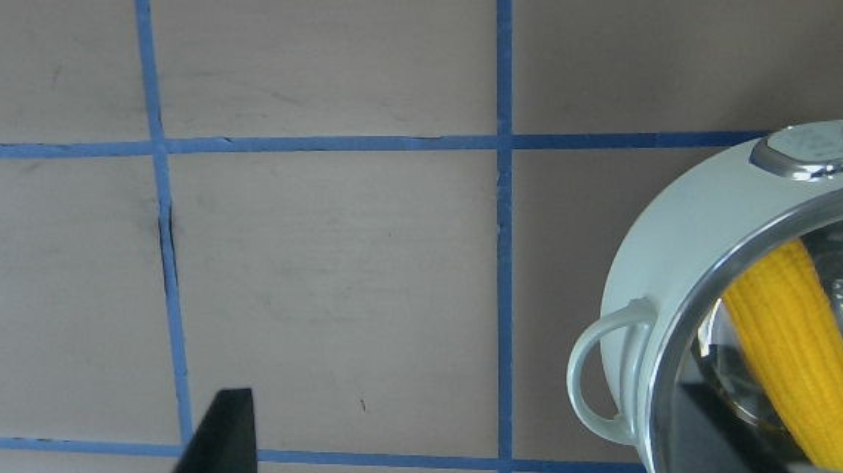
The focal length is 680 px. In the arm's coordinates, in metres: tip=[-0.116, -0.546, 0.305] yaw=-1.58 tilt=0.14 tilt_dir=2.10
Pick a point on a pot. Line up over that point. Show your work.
Pot: pixel (667, 243)
Going straight down, the gripper lands at: (475, 163)
Gap right in the image: about 0.102 m
Gap up in the image: about -0.025 m
Image right, in the arm's axes = (cos(yaw), sin(yaw)) = (cos(-1.58), sin(-1.58)) = (-0.009, -1.000)
Image up, in the arm's axes = (-sin(yaw), cos(yaw)) = (1.000, -0.009)
Move = gap right * image right + gap up * image up = 0.102 * (-0.009, -1.000) + (-0.025) * (1.000, -0.009) = (-0.026, -0.102) m
New position = tip + move = (-0.116, -0.546) + (-0.026, -0.102) = (-0.142, -0.648) m
Length of the move = sqrt((-0.026)^2 + (-0.102)^2) = 0.105 m
Lined up to begin with (within 0.02 m)? 0.105 >= 0.02, so no
